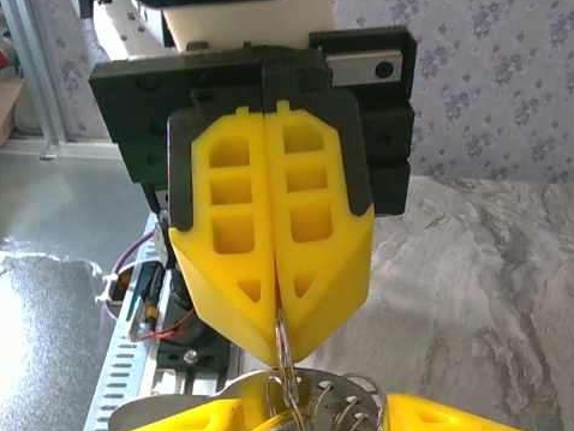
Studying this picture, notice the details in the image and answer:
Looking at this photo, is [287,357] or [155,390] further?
[155,390]

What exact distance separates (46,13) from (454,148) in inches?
24.81

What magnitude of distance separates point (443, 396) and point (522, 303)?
0.180 metres

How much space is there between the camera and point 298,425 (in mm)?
109

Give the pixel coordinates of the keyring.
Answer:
(282, 351)

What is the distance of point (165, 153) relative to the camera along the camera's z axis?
16.1cm

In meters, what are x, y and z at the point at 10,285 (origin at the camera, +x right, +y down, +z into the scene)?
(-0.300, 0.076, 0.517)

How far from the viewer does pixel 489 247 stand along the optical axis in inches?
24.36

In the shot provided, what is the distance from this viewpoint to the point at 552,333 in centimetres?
51.2

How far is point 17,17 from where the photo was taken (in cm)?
63.1

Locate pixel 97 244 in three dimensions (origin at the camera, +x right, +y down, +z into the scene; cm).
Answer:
(-22.7, 3.5, 57.4)

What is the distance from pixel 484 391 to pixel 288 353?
1.394ft

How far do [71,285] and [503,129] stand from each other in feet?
2.204

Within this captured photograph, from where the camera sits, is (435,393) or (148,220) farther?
(148,220)

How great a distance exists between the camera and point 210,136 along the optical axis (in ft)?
0.419

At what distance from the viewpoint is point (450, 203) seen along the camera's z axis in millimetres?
690

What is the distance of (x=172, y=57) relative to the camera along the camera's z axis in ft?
0.484

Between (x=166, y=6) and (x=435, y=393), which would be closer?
(x=166, y=6)
